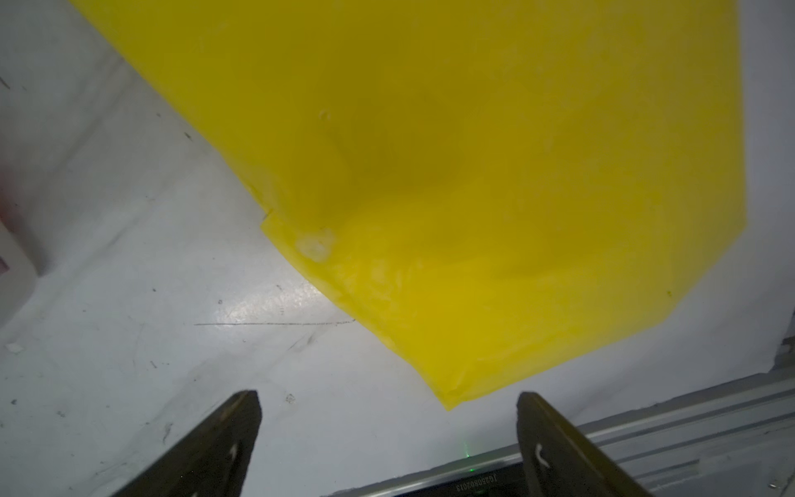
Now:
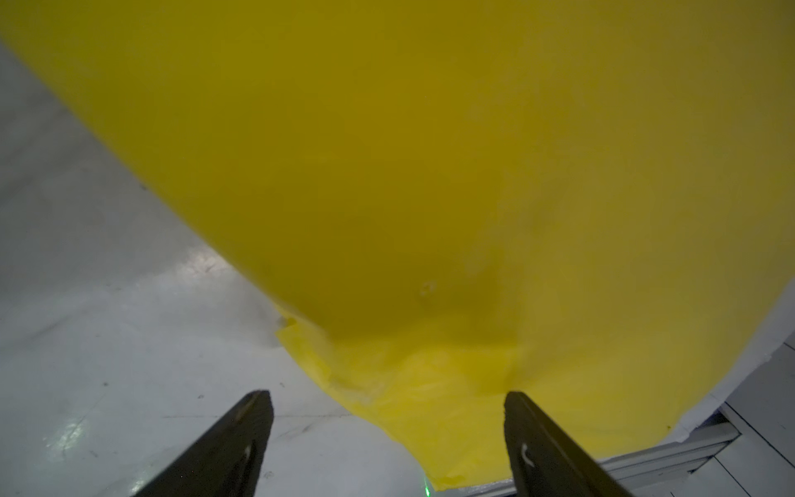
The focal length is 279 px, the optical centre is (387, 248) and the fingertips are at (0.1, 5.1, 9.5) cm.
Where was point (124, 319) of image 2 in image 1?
[159, 228]
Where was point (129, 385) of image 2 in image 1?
[169, 293]
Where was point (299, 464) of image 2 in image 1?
[313, 383]
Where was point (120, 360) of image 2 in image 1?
[161, 269]
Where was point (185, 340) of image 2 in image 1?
[201, 247]
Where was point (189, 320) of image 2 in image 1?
[201, 228]
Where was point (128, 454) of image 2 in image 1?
[177, 366]
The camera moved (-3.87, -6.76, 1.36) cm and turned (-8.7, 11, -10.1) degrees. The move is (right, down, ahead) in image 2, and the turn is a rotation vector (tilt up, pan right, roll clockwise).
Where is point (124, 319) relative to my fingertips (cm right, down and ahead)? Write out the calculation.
In image 1: (159, 228)
Lens distortion: small
Corrected for the turn = (159, 228) rotated by (8.7, -11, 10.1) degrees = (53, 120)
Parallax in y = 120 - 319 = -199 px
Pixels from centre = 120 - 248 = -128 px
Depth = (focal length · move down - pixels from centre · move ahead) / parallax = (279 · (-6.76) - (-128) · 1.36) / (-199) = (-1886.04 - (-174.08)) / (-199) = -1711.96 / (-199) = 8.6 cm
Right of the camera = (x - centre x) · depth / focal length = (124 - 387) · 8.6 / 279 = -8.1 cm
Down from the camera = (y - centre y) · depth / focal length = (319 - 248) · 8.6 / 279 = 2.2 cm
Offset = (right, down, depth) - fingertips = (-8.1, 2.2, 8.6) - (0.1, 5.1, 9.5) = (-8.2, -2.9, -0.9) cm
Between the fingers? no
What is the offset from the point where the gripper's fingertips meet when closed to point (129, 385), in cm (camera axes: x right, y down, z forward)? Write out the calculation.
In image 1: (169, 293)
Lens distortion: small
Corrected for the turn = (169, 293) rotated by (8.7, -11, 10.1) degrees = (65, 203)
Parallax in y = 203 - 385 = -182 px
Pixels from centre = 203 - 248 = -45 px
Depth = (focal length · move down - pixels from centre · move ahead) / parallax = (279 · (-6.76) - (-45) · 1.36) / (-182) = (-1886.04 - (-61.2)) / (-182) = -1824.84 / (-182) = 10.0 cm
Right of the camera ≈ -9.3 cm
Down from the camera ≈ 4.7 cm
Offset = (right, down, depth) - fingertips = (-9.3, 4.7, 10.0) - (0.1, 5.1, 9.5) = (-9.4, -0.4, 0.5) cm
Between the fingers? no
